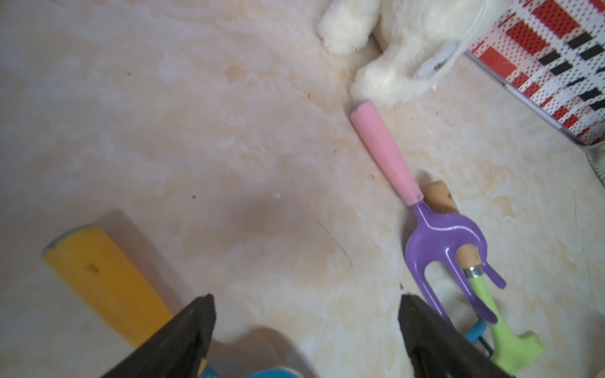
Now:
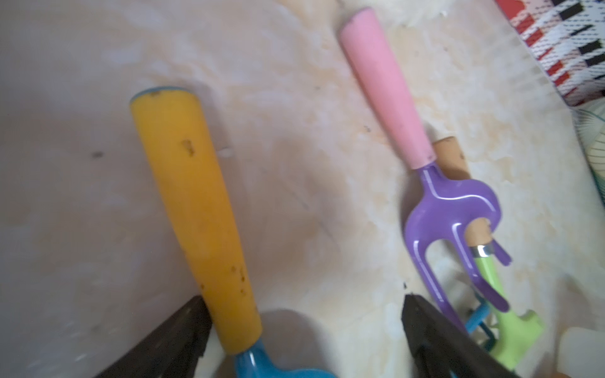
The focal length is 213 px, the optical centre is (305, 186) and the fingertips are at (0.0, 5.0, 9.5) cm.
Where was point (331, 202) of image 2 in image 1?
[346, 229]
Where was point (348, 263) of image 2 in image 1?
[359, 275]
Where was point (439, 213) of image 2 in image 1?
[432, 240]
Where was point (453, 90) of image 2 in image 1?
[445, 143]
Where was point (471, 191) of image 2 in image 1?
[457, 223]
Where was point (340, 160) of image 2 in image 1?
[352, 200]
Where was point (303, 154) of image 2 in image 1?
[325, 195]
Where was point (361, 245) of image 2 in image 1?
[370, 262]
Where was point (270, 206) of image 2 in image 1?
[303, 230]
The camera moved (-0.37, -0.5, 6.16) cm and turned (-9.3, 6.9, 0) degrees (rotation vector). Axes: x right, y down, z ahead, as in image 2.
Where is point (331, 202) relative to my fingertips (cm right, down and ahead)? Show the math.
Match in image 1: (346, 229)
Lens distortion: small
Corrected for the turn = (346, 229) rotated by (9.3, -6.9, 0) degrees = (319, 193)
Parallax in x = 319 - 331 = -12 px
Pixels from centre = 319 - 305 = 14 px
Depth = (focal length * move right - pixels from centre * move ahead) / parallax = (213 * (-0.37) - 14 * 6.16) / (-12) = (-78.81 - 86.24) / (-12) = -165.05 / (-12) = 13.8 cm
Right of the camera = (x - centre x) * depth / focal length = (331 - 305) * 13.8 / 213 = 1.7 cm
Down from the camera = (y - centre y) * depth / focal length = (202 - 186) * 13.8 / 213 = 1.0 cm
From the fingertips = (right, down, depth) - fingertips = (1.7, 1.0, 13.8) - (0.0, 5.0, 9.5) = (1.7, -4.0, 4.3) cm
Would closing now pinch that exact spot? no
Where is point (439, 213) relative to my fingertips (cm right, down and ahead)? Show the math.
Match in image 1: (432, 240)
Lens distortion: small
Corrected for the turn = (432, 240) rotated by (9.3, -6.9, 0) degrees = (397, 202)
Parallax in x = 397 - 439 = -42 px
Pixels from centre = 397 - 305 = 92 px
Depth = (focal length * move right - pixels from centre * move ahead) / parallax = (213 * (-0.37) - 92 * 6.16) / (-42) = (-78.81 - 566.72) / (-42) = -645.53 / (-42) = 15.4 cm
Right of the camera ≈ 9.7 cm
Down from the camera ≈ 1.8 cm
From the fingertips = (right, down, depth) - fingertips = (9.7, 1.8, 15.4) - (0.0, 5.0, 9.5) = (9.7, -3.2, 5.9) cm
Would closing now pinch that exact spot? no
